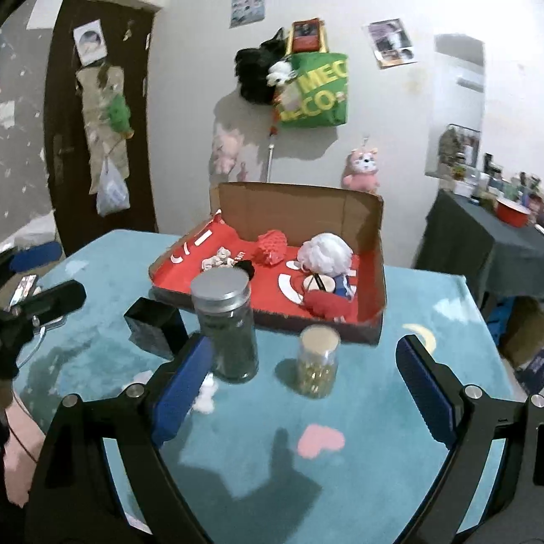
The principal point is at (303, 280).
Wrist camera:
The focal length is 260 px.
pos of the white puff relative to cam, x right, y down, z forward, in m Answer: (0.040, -0.023, 0.440)
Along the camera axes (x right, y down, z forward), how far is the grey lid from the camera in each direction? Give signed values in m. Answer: (-0.073, 0.016, 0.224)
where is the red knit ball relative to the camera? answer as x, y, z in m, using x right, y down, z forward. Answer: (-0.056, -0.035, 0.467)
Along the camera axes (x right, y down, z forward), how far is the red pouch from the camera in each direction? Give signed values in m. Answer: (0.033, 0.050, 0.358)
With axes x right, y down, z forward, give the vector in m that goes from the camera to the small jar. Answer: (0.013, 0.088, 0.227)
